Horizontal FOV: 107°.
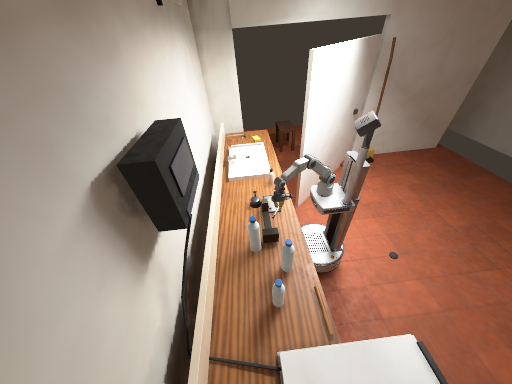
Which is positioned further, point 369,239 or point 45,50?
point 369,239

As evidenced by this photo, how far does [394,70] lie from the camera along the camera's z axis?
9.956ft

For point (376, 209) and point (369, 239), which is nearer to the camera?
point (369, 239)

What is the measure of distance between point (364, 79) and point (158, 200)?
3419 millimetres

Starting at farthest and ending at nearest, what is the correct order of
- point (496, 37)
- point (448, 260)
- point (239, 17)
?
point (496, 37)
point (239, 17)
point (448, 260)

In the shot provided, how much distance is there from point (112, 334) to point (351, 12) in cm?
382.6

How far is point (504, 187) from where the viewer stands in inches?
119.18

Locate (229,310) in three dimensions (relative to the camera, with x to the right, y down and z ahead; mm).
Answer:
(-159, 712, 1147)

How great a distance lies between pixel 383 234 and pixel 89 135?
3.02 m

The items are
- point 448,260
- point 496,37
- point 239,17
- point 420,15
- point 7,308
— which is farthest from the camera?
point 496,37

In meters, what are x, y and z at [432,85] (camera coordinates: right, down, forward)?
(2.994, -1.807, 3.237)

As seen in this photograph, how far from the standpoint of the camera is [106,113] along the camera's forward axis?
73.4 cm

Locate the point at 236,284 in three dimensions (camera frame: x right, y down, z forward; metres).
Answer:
(-0.129, 0.612, 1.262)

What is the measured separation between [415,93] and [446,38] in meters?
0.74

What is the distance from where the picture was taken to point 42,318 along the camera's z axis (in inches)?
17.60

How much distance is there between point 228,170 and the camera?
230.2 cm

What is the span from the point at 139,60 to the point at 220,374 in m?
1.67

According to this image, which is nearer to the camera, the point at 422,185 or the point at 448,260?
the point at 448,260

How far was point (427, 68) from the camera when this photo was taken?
3.06 meters

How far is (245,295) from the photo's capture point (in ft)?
3.96

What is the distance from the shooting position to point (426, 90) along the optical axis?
3.28 metres

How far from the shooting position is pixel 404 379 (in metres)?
0.84

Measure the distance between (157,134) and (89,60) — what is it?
31.2 cm
